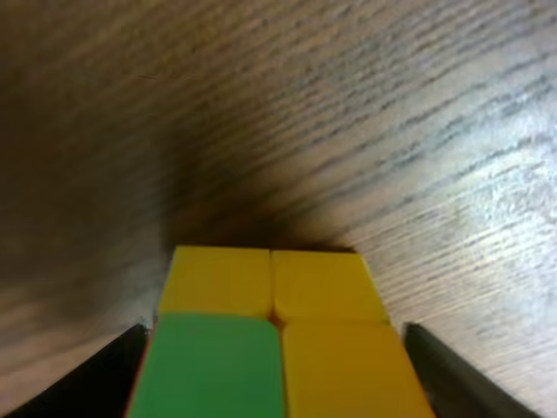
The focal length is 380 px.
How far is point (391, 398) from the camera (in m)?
0.062
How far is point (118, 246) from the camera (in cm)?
9.9
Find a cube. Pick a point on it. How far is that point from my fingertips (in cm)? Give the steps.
Where the fingertips would meet: at (265, 346), depth ≈ 9.5 cm
Cube: at (218, 283), depth ≈ 8.3 cm
Forward = object depth - fingertip depth = 8.3 - 9.5 = -1.2 cm
Right of the fingertips ≈ -1.0 cm
Down from the fingertips ≈ -1.8 cm
Distance = sqrt(forward^2 + right^2 + down^2) = sqrt((-1.2)^2 + (-1.0)^2 + (-1.8)^2) = 2.4 cm
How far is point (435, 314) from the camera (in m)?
0.112
